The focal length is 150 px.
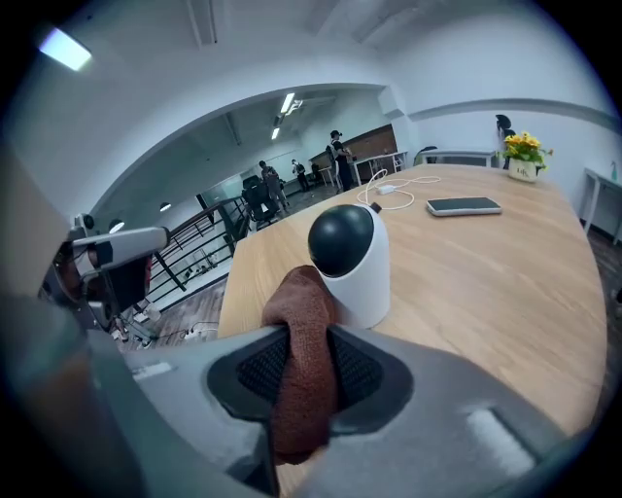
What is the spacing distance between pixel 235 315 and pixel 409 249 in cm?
29.3

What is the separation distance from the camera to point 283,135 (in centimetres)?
530.5

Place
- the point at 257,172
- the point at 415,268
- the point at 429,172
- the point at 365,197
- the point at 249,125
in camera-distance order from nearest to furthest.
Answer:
the point at 415,268
the point at 365,197
the point at 429,172
the point at 249,125
the point at 257,172

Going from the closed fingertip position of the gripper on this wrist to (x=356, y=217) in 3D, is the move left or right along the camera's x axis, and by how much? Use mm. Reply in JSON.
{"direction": "right", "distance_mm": 36}

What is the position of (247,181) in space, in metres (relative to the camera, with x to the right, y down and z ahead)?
(-1.181, -1.242, 2.347)

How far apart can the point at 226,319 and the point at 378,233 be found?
251mm

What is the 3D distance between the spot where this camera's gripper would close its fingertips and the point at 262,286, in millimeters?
170

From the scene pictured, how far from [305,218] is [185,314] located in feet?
7.424

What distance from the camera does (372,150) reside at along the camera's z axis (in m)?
3.236

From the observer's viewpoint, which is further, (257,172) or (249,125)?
(257,172)

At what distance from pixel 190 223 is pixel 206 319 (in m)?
1.249

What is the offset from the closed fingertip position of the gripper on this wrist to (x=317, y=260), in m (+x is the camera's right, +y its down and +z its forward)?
(0.010, -0.046, 0.005)

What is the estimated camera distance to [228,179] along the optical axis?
5315mm

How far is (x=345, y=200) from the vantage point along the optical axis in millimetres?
522

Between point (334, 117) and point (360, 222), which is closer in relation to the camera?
point (360, 222)

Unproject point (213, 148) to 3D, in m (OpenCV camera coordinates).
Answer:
(-4.079, -4.182, 4.560)

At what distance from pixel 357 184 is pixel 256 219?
3.117m

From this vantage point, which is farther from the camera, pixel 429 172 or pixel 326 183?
pixel 326 183

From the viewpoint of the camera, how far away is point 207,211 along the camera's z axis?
5.438 feet

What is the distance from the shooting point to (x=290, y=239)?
0.388 m

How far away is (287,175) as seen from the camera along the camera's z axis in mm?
6042

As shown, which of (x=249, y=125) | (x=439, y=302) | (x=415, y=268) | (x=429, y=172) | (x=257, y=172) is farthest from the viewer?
(x=257, y=172)

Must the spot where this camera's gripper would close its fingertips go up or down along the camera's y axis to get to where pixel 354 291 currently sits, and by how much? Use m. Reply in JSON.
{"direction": "up", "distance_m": 0.024}

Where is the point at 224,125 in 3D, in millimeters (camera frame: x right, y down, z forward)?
(-2953, -4128, 3511)

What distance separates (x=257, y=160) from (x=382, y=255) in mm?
6992

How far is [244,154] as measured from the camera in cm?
514.3

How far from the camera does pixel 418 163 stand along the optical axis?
2167 millimetres
